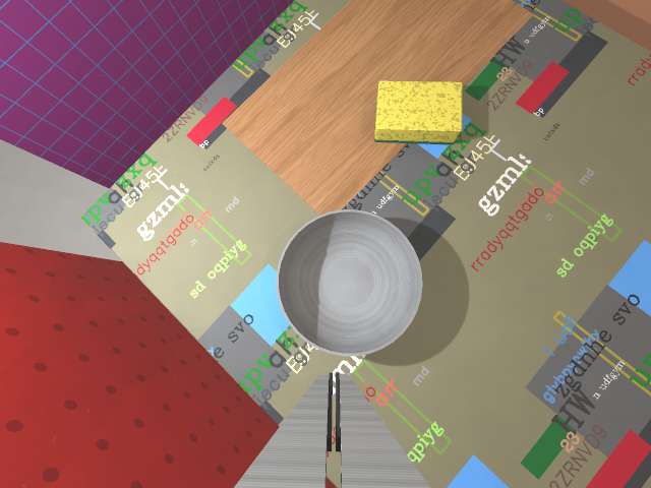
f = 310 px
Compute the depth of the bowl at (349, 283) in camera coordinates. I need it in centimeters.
41.4 cm.
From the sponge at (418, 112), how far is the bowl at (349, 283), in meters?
0.246 m.
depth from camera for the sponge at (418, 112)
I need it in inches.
16.2 in.
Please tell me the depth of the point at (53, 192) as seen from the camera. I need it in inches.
56.5 in.
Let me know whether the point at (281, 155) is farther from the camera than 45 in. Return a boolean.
False
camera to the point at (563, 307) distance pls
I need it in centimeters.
39.0 cm.
